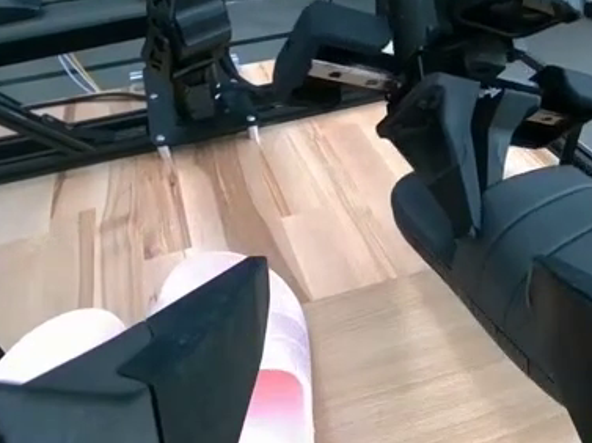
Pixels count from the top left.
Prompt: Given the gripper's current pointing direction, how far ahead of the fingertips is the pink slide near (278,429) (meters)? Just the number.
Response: 0.106

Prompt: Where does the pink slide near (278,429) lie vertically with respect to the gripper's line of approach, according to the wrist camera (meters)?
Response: 0.153 down

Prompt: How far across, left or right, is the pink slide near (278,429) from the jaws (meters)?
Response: 0.051 to the left

